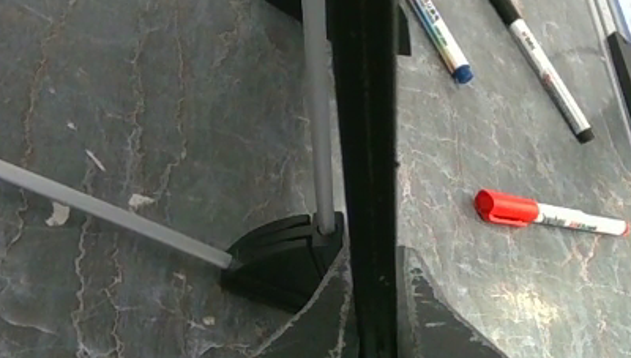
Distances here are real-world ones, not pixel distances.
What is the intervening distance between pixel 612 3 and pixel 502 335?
1.811 ft

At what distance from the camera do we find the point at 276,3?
0.31 m

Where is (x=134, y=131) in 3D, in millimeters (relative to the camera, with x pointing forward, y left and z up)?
(228, 57, 15)

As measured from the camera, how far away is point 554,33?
0.54 meters

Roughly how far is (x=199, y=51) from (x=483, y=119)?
180mm

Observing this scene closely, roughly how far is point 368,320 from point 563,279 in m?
0.28

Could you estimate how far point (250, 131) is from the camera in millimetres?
261

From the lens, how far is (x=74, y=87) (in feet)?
0.73

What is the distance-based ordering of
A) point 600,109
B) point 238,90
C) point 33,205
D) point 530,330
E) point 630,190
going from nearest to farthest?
point 33,205
point 238,90
point 530,330
point 630,190
point 600,109

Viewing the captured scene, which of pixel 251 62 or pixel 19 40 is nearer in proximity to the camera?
pixel 19 40

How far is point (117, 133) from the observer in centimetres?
22.3

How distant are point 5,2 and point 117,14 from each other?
38 mm

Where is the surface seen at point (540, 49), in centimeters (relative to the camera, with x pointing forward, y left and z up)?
(46.7, -15.9, 9.1)

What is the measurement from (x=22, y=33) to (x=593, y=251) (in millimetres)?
306

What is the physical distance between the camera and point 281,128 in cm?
27.2

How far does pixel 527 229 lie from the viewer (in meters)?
0.34

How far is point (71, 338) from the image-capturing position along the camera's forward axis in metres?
0.18

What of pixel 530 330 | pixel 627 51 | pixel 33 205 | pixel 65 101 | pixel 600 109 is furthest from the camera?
pixel 627 51

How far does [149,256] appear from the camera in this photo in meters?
0.21

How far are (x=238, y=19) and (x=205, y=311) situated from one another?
137 millimetres

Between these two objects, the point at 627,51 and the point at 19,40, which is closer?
the point at 19,40

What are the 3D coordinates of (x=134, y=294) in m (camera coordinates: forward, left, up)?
(0.197, 0.050, -0.032)

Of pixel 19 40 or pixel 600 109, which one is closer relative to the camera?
pixel 19 40
